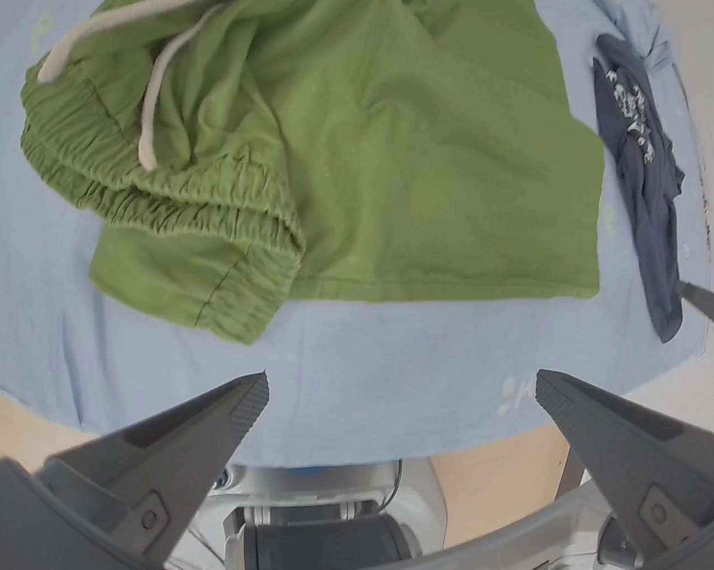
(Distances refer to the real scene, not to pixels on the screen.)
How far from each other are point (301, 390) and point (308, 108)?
18.1cm

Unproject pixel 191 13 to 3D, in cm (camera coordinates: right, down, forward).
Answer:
(-8.1, -11.6, 8.5)

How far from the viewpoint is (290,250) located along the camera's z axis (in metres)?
0.131

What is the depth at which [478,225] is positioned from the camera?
20.2 centimetres

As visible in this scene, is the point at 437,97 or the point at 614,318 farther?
the point at 614,318

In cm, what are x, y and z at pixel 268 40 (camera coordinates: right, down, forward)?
(-5.9, -14.4, 13.4)

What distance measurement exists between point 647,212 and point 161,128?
502 mm

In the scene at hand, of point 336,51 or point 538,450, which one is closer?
point 336,51

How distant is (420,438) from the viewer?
20.3 cm

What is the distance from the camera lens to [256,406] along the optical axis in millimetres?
97

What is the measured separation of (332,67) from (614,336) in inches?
16.15

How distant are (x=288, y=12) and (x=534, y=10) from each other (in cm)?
33.7

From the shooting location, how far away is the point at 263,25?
4.78 inches

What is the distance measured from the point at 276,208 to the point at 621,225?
0.395 m

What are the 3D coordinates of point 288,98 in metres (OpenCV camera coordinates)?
(-0.048, -0.118, 0.161)

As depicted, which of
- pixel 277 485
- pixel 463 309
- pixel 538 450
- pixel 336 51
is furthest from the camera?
pixel 538 450

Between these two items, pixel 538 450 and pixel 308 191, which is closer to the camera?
pixel 308 191

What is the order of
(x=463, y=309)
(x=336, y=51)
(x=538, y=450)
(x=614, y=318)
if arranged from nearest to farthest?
(x=336, y=51), (x=463, y=309), (x=614, y=318), (x=538, y=450)

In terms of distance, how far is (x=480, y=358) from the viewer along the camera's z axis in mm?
212

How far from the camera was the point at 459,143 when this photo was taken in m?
0.187

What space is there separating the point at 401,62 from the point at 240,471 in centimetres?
50.9

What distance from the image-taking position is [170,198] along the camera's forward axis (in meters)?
0.115

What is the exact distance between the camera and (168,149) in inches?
4.93
